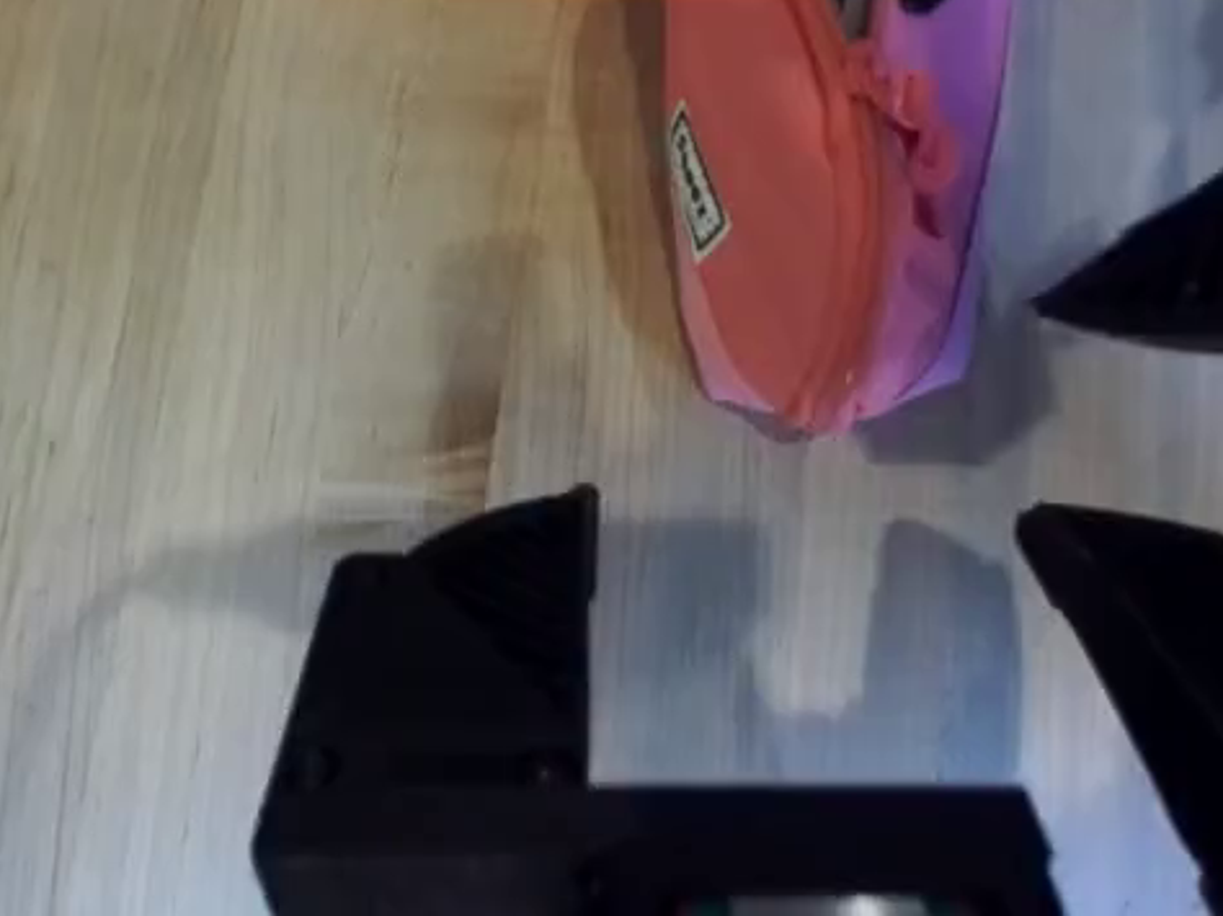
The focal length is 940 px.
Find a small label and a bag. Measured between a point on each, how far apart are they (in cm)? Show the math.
Small label: pixel (692, 181), depth ~ 24.8 cm
Bag: pixel (829, 132), depth ~ 20.1 cm
Gap in the image plane ~ 2.5 cm
Depth gap = 24.8 - 20.1 = 4.7 cm
Distance = sqrt(gap in the image plane**2 + depth gap**2) = sqrt(2.5**2 + 4.7**2) = 5.3 cm
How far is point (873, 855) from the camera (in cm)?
9.6
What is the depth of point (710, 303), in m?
0.254
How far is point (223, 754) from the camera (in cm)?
24.6
